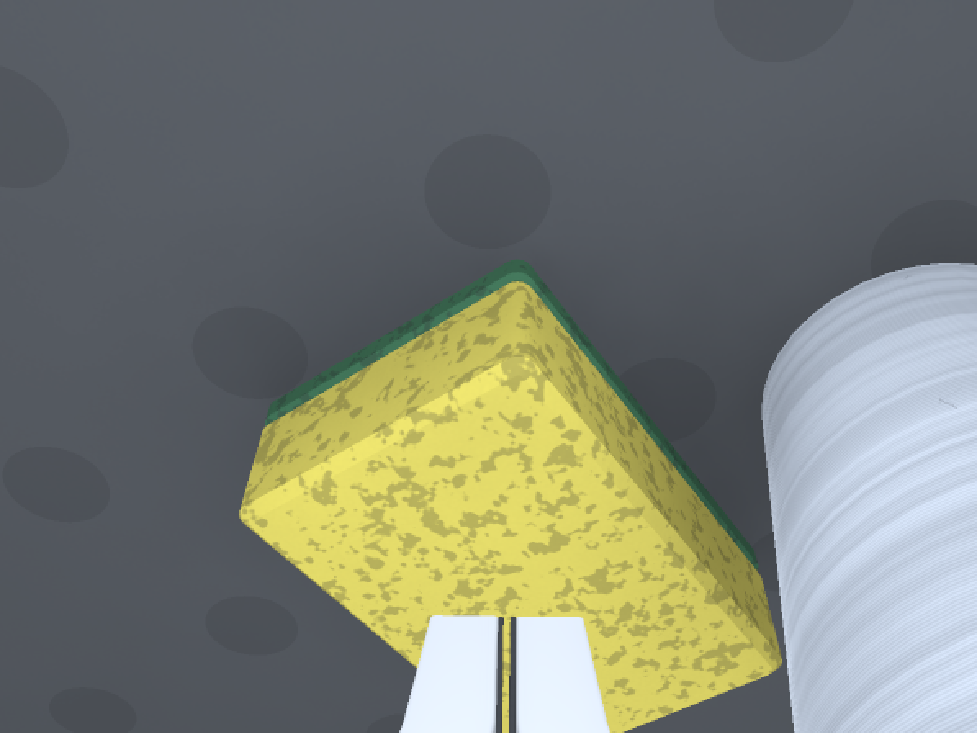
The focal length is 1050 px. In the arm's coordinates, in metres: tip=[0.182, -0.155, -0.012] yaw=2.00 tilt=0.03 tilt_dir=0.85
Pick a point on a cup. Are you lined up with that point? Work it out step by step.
Cup: pixel (915, 529)
Spot straight below the gripper: (506, 453)
Offset right in the picture ≈ 0.051 m
Offset up in the picture ≈ 0.014 m, ignoring height (the point only appears below the landing spot because of the viewpoint)
Picture right, in the arm's axes = (cos(yaw), sin(yaw)) = (cos(2.00), sin(2.00)) = (-0.416, 0.909)
Picture up, in the arm's axes = (-sin(yaw), cos(yaw)) = (-0.909, -0.416)
Move = offset right × picture right + offset up × picture up = 0.051 × (-0.416, 0.909) + 0.014 × (-0.909, -0.416) = (-0.034, 0.041) m
Goal = tip + move = (0.182, -0.155) + (-0.034, 0.041) = (0.148, -0.114) m
Length of the move = √((-0.034)² + 0.041²) = 0.053 m
Lined up (within 0.02 m)? 0.053 ≥ 0.02, so no
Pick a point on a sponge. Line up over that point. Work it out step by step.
Sponge: pixel (511, 501)
Spot straight below the gripper: (506, 453)
Offset right in the picture ≈ 0.001 m
Offset up in the picture ≈ -0.010 m
Picture right, in the arm's axes = (cos(yaw), sin(yaw)) = (cos(2.00), sin(2.00)) = (-0.416, 0.909)
Picture up, in the arm's axes = (-sin(yaw), cos(yaw)) = (-0.909, -0.416)
Move = offset right × picture right + offset up × picture up = 0.001 × (-0.416, 0.909) + (-0.010) × (-0.909, -0.416) = (0.009, 0.005) m
Goal = tip + move = (0.182, -0.155) + (0.009, 0.005) = (0.191, -0.150) m
Length of the move = √(0.009² + 0.005²) = 0.010 m
Lined up before moving (within 0.02 m)? 0.010 < 0.02, so yes
